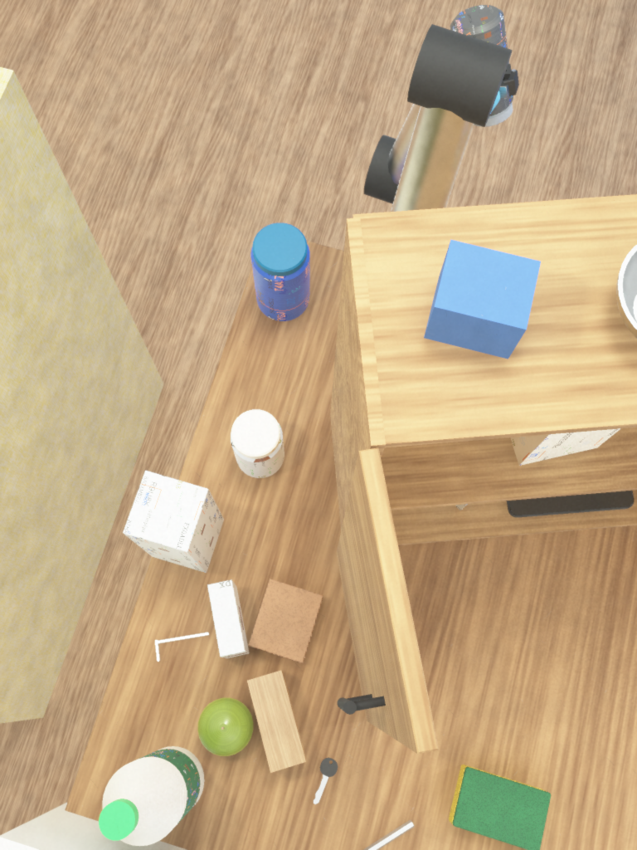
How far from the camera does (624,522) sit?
1090 mm

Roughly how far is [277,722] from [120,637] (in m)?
1.08

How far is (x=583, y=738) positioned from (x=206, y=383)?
1339 mm

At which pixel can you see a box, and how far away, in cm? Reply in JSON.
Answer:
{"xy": [285, 621], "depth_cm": 103.3}

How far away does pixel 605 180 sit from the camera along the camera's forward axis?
7.569ft

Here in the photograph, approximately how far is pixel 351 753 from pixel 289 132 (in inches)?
69.62

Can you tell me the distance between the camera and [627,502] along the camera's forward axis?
1089 mm

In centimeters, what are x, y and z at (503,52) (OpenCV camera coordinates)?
(17.2, -34.5, 80.6)

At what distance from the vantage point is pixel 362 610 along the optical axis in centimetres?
80.4

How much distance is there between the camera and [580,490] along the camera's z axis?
0.85 meters

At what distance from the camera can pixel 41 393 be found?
139.8 centimetres

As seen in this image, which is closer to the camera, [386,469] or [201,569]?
[386,469]

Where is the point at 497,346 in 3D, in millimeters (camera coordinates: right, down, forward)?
(126, -55, 610)

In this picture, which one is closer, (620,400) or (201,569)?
(620,400)

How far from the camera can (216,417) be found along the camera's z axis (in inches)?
44.61

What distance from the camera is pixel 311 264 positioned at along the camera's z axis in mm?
1197

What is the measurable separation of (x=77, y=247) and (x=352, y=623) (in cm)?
76.7

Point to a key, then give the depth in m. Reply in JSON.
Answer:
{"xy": [327, 773], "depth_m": 1.009}

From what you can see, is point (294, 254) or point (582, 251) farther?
point (294, 254)
